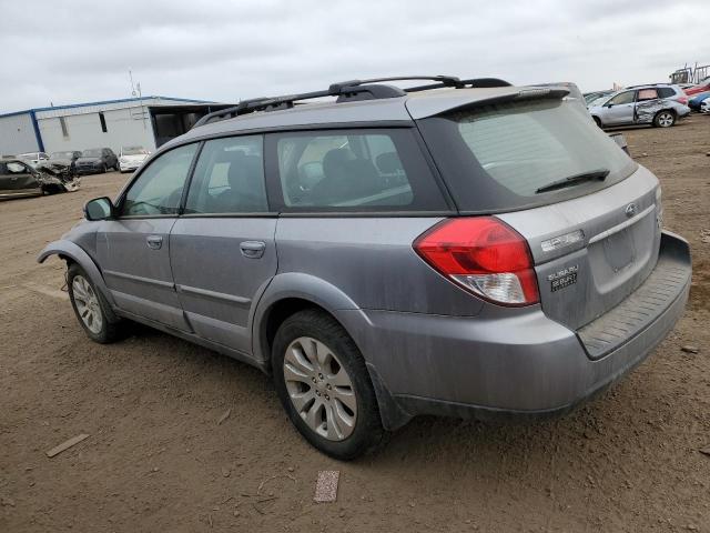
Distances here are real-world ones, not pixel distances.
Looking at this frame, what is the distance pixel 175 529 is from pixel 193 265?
142cm

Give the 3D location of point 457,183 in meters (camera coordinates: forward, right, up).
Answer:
(2.22, 0.40, 0.32)

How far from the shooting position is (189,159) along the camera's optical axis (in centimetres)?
354

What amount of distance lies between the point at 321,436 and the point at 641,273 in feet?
5.73

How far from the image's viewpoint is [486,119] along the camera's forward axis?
2.47 meters

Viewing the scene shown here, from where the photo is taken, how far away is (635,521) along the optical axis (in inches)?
87.9

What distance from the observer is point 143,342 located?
466 centimetres

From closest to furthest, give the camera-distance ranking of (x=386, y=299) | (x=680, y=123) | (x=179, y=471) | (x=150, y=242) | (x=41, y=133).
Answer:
(x=386, y=299) < (x=179, y=471) < (x=150, y=242) < (x=680, y=123) < (x=41, y=133)

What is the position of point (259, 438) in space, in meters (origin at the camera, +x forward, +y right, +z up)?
(3.11, -0.53, -0.94)

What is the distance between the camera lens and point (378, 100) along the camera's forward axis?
2654 mm

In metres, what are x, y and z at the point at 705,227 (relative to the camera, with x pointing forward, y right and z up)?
(6.22, 3.84, 0.43)

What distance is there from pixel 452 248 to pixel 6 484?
259 cm

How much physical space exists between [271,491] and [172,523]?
0.45m

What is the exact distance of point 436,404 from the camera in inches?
91.0

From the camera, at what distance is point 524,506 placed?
2387 millimetres

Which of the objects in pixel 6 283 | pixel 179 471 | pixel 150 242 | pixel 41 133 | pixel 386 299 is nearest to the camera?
pixel 386 299

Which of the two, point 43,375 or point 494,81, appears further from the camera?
point 43,375

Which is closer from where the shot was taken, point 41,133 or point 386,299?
point 386,299

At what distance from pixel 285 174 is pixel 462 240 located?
3.76ft

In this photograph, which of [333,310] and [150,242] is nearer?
[333,310]

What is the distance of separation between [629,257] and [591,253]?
0.40 m

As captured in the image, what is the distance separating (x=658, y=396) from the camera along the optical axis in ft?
10.1

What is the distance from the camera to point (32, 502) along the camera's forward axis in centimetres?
276
